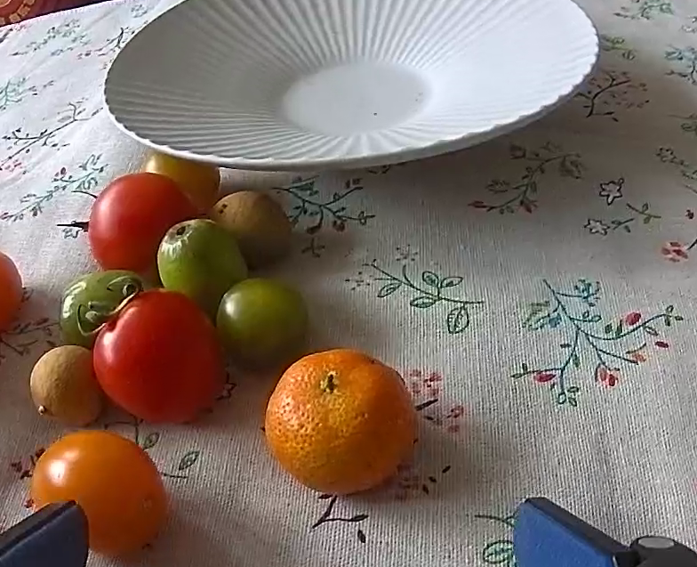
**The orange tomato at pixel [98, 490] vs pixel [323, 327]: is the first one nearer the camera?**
yep

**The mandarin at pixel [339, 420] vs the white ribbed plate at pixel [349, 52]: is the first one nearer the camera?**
yep

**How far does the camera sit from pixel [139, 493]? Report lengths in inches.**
5.8 in

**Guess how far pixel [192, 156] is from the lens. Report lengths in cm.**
20.8 cm

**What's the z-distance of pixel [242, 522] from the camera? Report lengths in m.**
0.164 m

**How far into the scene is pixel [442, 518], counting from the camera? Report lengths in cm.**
15.8 cm

